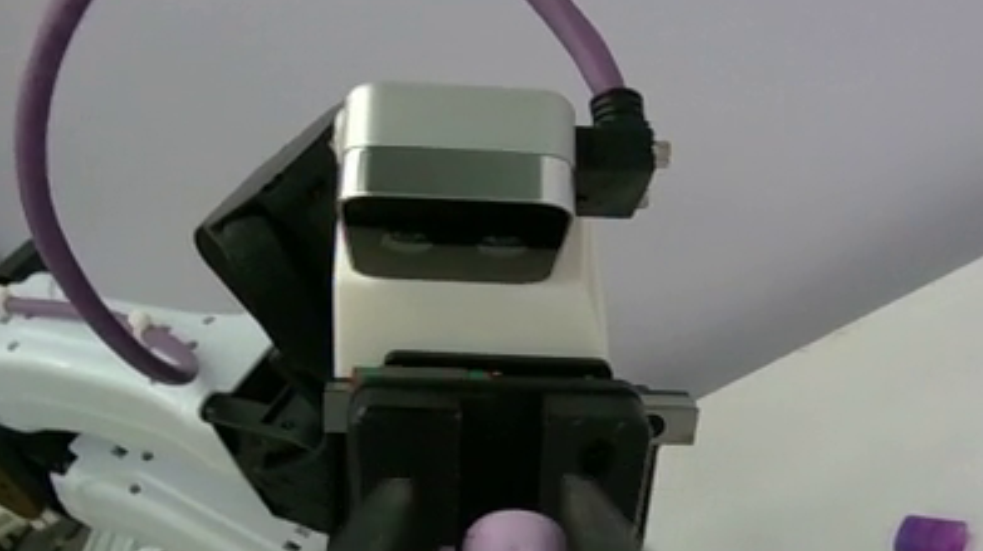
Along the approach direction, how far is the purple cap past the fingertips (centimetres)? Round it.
About 18 cm along the axis.
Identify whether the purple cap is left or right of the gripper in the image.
Right!
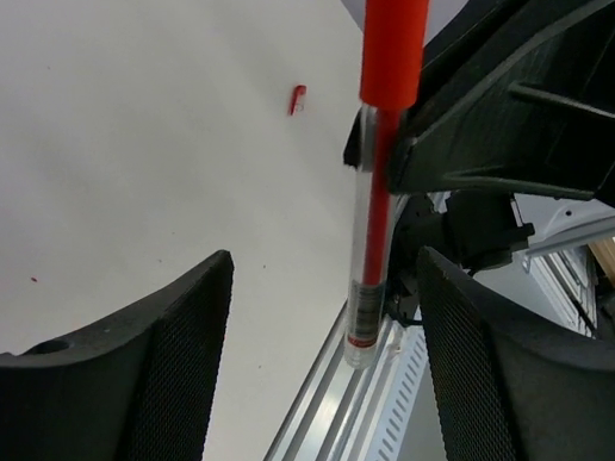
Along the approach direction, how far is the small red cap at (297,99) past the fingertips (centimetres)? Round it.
About 34 cm along the axis.
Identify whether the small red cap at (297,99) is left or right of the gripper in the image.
Left!
